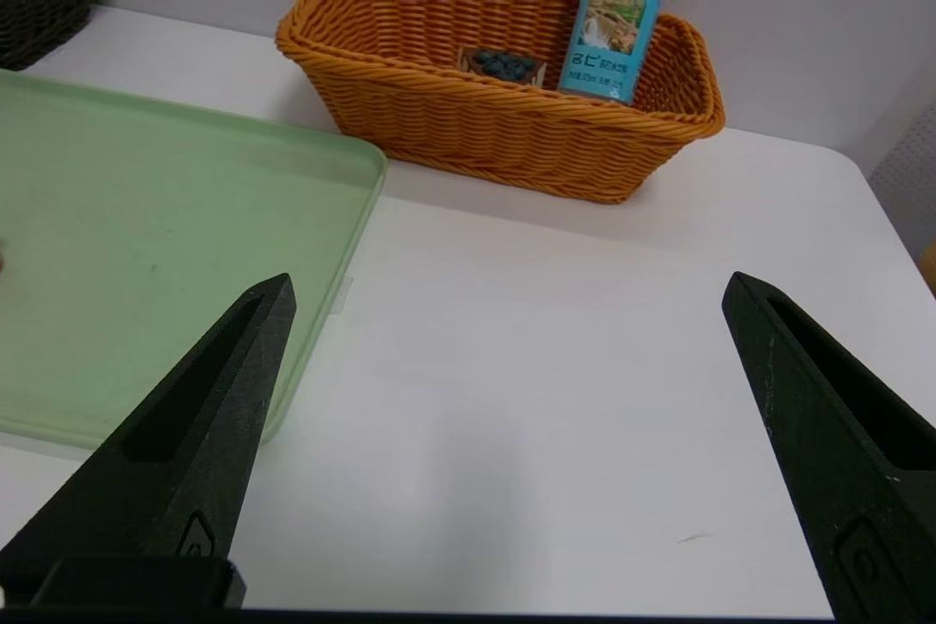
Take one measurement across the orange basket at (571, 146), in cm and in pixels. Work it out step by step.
Real size ≈ 27.4 cm
Edges: (282, 51), (723, 123)
Size in pixels = √((723 - 282)² + (123 - 51)²) = 447 px
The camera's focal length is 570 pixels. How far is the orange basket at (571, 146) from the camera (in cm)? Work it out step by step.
Distance from the camera = focal length · real size / size in pixels = 570 · 27.4 / 447 = 34.9 cm
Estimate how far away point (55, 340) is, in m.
0.279
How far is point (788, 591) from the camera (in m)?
0.243
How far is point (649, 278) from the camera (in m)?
0.373
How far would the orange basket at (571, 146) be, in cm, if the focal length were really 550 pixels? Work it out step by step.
Distance from the camera = focal length · real size / size in pixels = 550 · 27.4 / 447 = 33.7 cm
